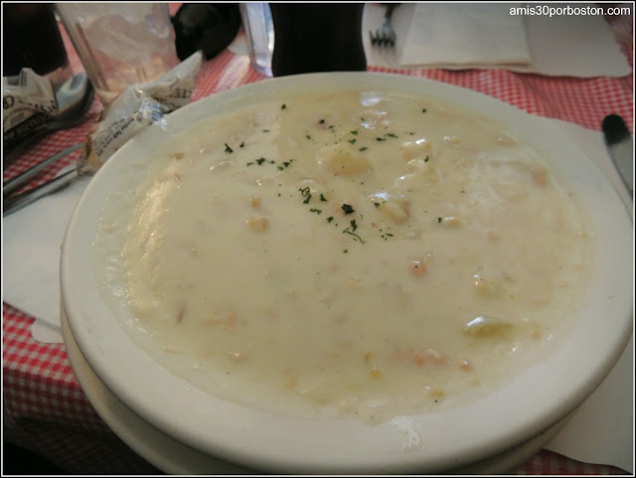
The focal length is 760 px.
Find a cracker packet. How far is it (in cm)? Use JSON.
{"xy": [138, 112], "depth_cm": 34.7}
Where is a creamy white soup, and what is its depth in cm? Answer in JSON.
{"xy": [350, 254], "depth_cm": 28.6}
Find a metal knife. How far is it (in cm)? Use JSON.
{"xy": [620, 148], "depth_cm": 38.0}
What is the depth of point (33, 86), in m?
0.407
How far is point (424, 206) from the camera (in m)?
0.305
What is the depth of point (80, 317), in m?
0.265
